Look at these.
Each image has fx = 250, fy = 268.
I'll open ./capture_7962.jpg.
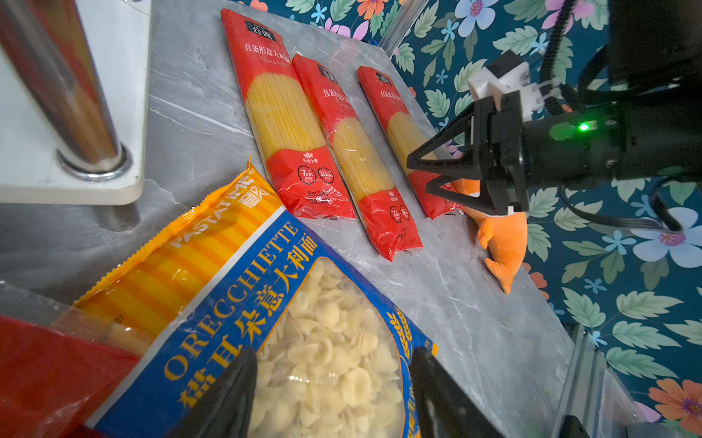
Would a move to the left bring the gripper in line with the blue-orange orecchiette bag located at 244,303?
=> Yes.
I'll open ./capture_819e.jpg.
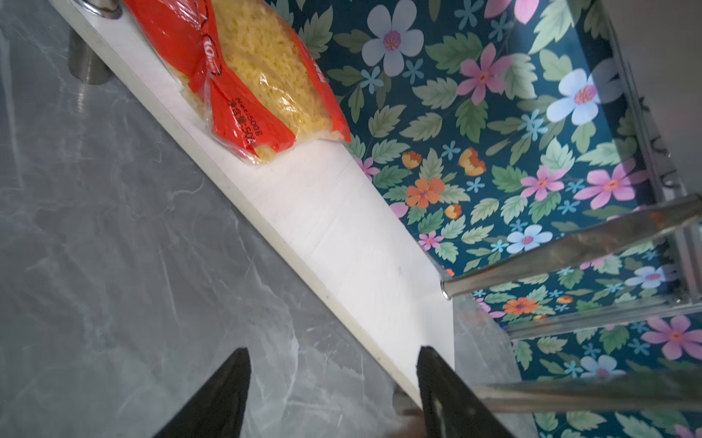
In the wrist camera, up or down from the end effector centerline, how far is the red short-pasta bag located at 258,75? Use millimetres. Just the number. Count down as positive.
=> -98
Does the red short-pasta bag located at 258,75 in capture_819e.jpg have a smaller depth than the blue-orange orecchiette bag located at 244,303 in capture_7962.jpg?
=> No.
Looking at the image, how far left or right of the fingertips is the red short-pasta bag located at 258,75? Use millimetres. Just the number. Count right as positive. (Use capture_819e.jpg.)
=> -61
